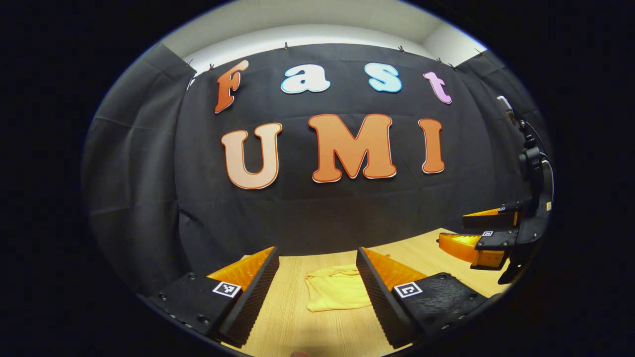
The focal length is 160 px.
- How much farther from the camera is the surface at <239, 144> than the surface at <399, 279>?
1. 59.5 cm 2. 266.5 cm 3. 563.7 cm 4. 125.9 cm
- 1. 59.5 cm
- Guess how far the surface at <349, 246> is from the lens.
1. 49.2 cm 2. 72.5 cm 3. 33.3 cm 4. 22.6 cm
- 2. 72.5 cm
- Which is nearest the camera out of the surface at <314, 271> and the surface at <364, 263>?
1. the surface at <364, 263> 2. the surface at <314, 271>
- 1. the surface at <364, 263>
